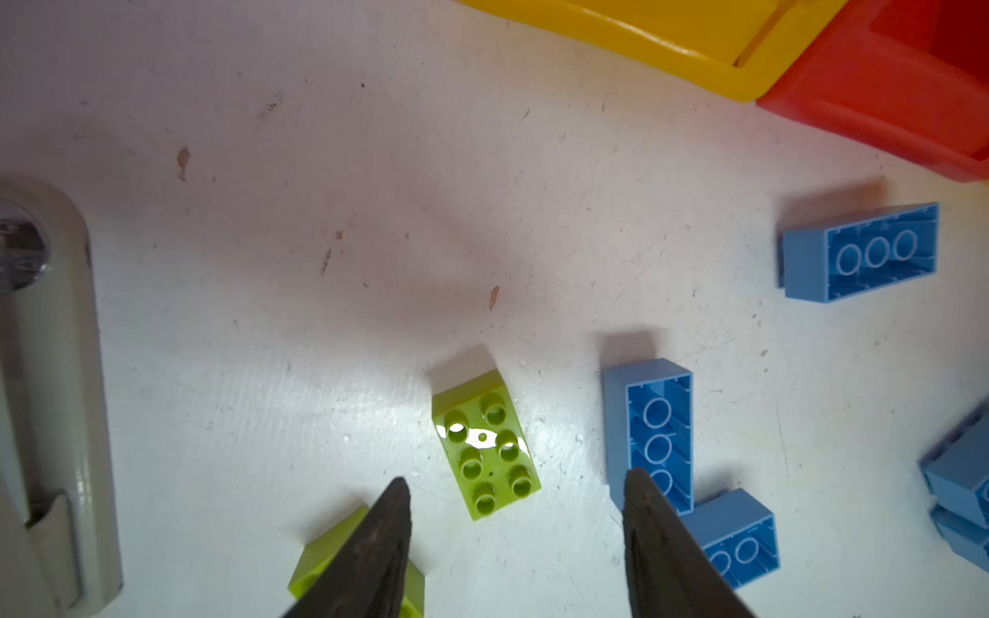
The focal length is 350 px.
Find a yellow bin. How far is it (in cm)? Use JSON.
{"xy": [729, 46], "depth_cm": 11.6}
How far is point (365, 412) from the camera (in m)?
0.148
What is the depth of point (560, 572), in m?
0.178
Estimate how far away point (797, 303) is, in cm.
18.1
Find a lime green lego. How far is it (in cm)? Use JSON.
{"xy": [475, 419], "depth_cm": 13.7}
